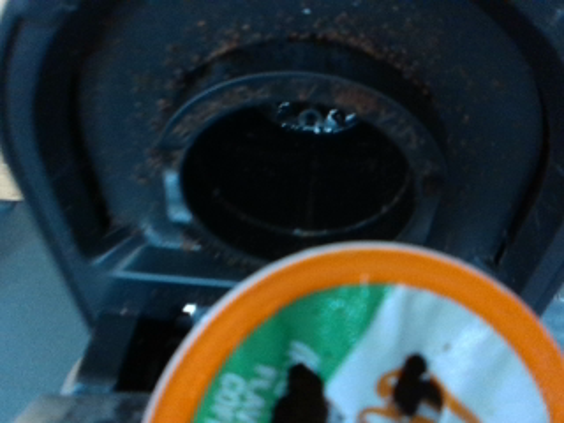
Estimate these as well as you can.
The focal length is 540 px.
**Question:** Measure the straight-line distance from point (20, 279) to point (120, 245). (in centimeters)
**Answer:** 41.5 cm

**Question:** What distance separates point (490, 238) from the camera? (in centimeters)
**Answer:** 12.3 cm

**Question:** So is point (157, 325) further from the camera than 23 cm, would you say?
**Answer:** no

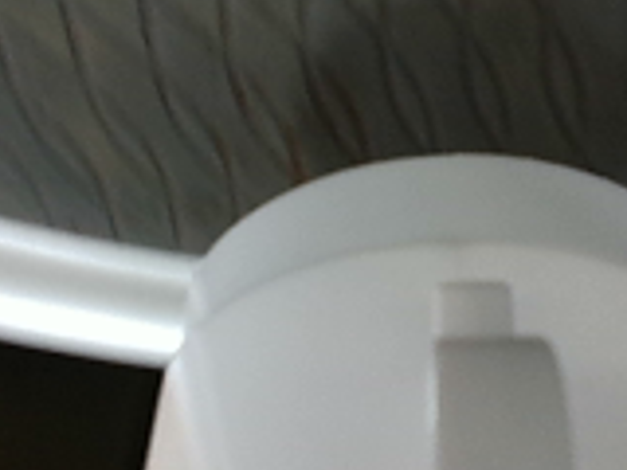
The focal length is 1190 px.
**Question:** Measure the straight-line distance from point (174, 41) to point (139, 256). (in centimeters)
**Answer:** 5.3 cm

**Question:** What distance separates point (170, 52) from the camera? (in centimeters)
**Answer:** 15.0 cm

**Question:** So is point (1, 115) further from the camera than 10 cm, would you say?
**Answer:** yes

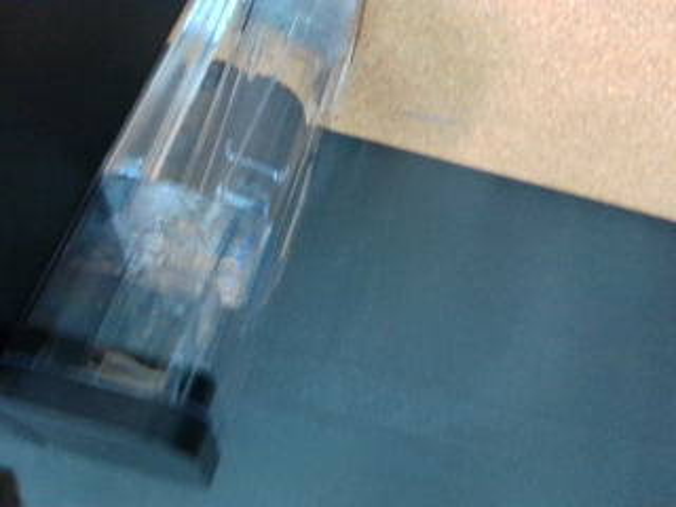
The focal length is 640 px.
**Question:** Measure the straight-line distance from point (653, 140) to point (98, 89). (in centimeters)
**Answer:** 37.7 cm

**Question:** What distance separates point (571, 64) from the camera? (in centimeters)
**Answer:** 41.9 cm

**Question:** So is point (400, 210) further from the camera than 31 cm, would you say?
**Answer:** yes

